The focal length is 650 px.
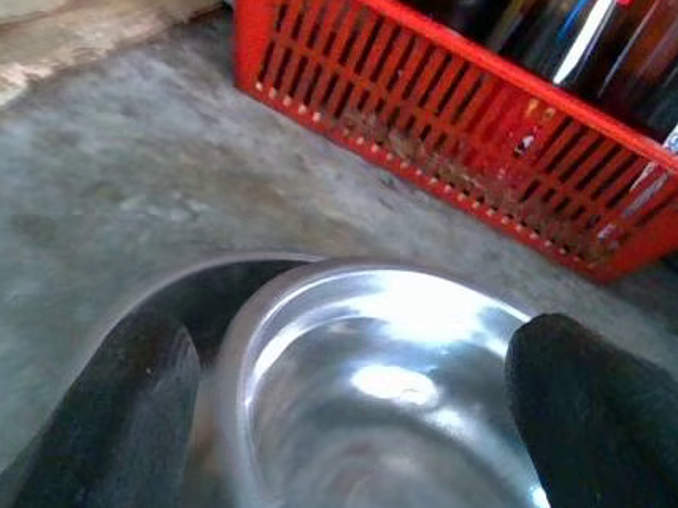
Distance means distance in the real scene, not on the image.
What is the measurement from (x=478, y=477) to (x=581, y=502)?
0.388ft

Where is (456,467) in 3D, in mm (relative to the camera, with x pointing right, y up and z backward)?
(34, -63, -190)

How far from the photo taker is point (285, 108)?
1.177 ft

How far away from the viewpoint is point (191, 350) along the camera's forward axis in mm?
93

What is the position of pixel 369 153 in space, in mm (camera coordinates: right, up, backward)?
(16, 56, -363)

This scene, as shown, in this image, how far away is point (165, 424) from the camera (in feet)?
0.260

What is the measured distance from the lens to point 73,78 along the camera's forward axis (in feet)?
0.946

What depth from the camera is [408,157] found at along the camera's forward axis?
1.183 feet

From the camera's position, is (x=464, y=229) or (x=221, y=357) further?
(x=464, y=229)

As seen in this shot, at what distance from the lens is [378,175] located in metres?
0.360

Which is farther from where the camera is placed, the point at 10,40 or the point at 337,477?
the point at 10,40

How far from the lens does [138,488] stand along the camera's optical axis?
6.7 cm

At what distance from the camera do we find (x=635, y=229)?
34.5 centimetres

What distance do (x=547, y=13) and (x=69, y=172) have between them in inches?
9.69

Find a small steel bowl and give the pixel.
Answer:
[408,432]

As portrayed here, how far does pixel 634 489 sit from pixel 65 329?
15.6 centimetres

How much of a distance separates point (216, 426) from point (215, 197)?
0.510 ft

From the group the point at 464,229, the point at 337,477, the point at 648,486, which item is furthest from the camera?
the point at 464,229
